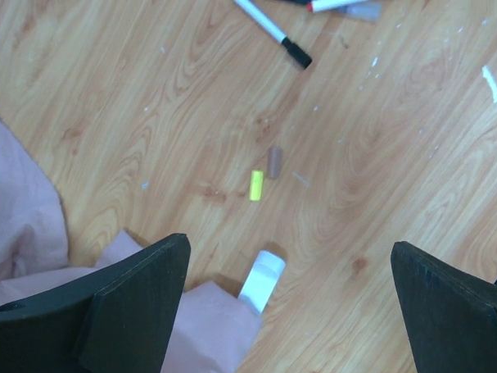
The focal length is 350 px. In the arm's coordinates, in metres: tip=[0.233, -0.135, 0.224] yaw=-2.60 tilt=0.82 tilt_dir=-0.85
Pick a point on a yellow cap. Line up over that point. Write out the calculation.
Yellow cap: pixel (258, 175)
Spot straight below the gripper: (330, 204)
Offset right in the picture ≈ -0.072 m
Offset up in the picture ≈ 0.027 m
Picture right, in the arm's axes = (cos(yaw), sin(yaw)) = (cos(-2.60), sin(-2.60)) = (-0.857, -0.516)
Picture up, in the arm's axes = (-sin(yaw), cos(yaw)) = (0.516, -0.857)
Move = offset right · picture right + offset up · picture up = -0.072 · (-0.857, -0.516) + 0.027 · (0.516, -0.857) = (0.076, 0.014) m
Goal = tip + move = (0.233, -0.135) + (0.076, 0.014) = (0.309, -0.121) m
Length of the move = √(0.076² + 0.014²) = 0.077 m
Lined up before the move (within 0.02 m)? 0.077 ≥ 0.02, so no
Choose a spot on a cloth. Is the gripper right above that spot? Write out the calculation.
Cloth: pixel (2, 246)
Spot straight below the gripper: (330, 204)
Offset right in the picture ≈ -0.348 m
Offset up in the picture ≈ -0.052 m
Picture right, in the arm's axes = (cos(yaw), sin(yaw)) = (cos(-2.60), sin(-2.60)) = (-0.857, -0.516)
Picture up, in the arm's axes = (-sin(yaw), cos(yaw)) = (0.516, -0.857)
Move = offset right · picture right + offset up · picture up = -0.348 · (-0.857, -0.516) + (-0.052) · (0.516, -0.857) = (0.271, 0.224) m
Goal = tip + move = (0.233, -0.135) + (0.271, 0.224) = (0.504, 0.089) m
Length of the move = √(0.271² + 0.224²) = 0.352 m
Lined up (within 0.02 m)? 0.352 ≥ 0.02, so no
